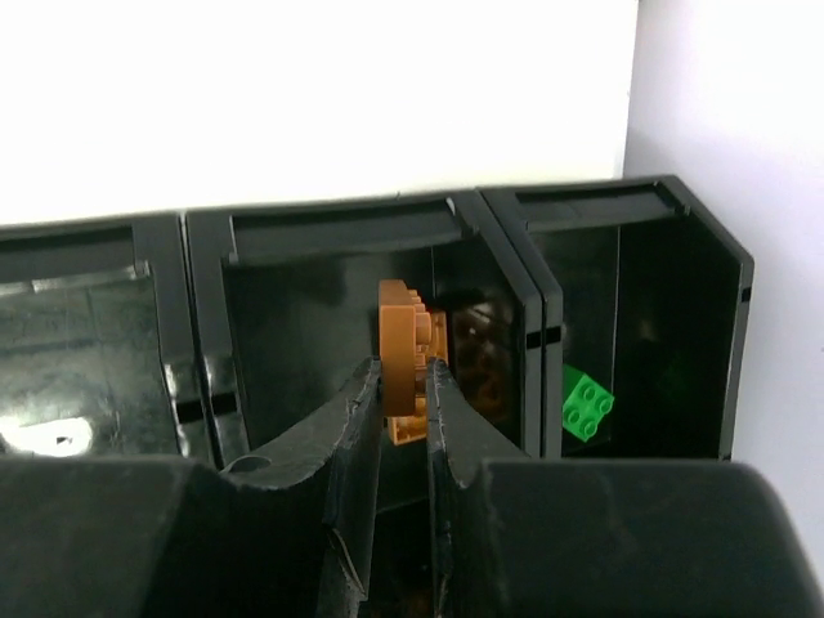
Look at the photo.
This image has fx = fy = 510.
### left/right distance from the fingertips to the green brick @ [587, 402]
Right: 102 mm.

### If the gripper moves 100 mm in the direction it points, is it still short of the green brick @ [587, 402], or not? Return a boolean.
False

